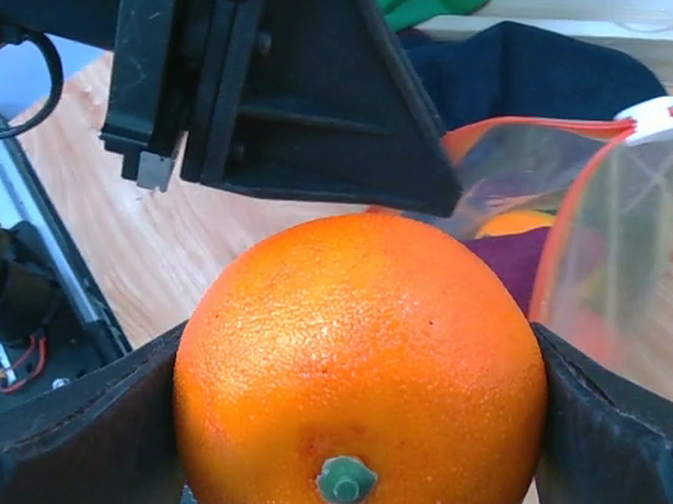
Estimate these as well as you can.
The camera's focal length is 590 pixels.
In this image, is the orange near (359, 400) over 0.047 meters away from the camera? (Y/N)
Y
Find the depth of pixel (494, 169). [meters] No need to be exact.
0.20 meters
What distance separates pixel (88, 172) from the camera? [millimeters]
611 millimeters
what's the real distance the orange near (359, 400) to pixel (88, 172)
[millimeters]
580 millimeters
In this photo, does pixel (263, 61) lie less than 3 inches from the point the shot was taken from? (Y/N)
N
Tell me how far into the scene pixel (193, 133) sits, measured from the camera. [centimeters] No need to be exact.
15 centimeters
